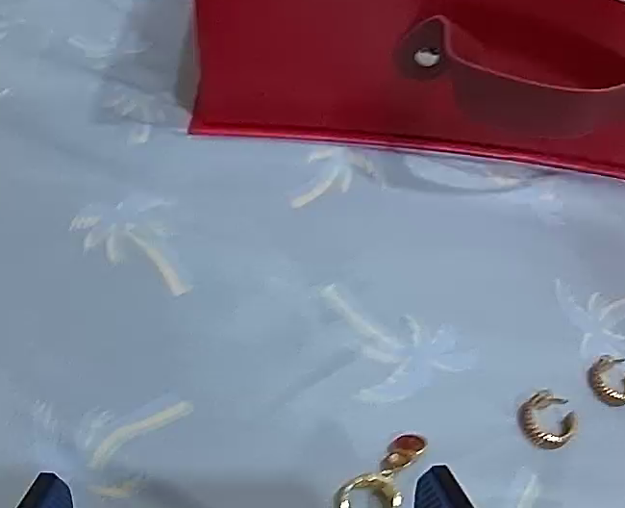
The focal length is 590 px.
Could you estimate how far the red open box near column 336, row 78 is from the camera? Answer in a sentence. It's roughly 24.7 cm from the lens.
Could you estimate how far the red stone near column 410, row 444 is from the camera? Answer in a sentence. It's roughly 15.4 cm from the lens.
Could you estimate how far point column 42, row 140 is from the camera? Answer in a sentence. It's roughly 24.4 cm from the lens.
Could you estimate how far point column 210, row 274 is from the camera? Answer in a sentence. It's roughly 19.4 cm from the lens.
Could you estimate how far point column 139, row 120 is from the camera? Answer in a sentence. It's roughly 26.3 cm from the lens.
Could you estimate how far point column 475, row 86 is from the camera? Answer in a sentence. It's roughly 21.8 cm from the lens.
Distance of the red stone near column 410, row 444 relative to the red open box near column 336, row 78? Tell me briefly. Looks like 15.8 cm.
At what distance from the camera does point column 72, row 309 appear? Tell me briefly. Close to 17.6 cm.
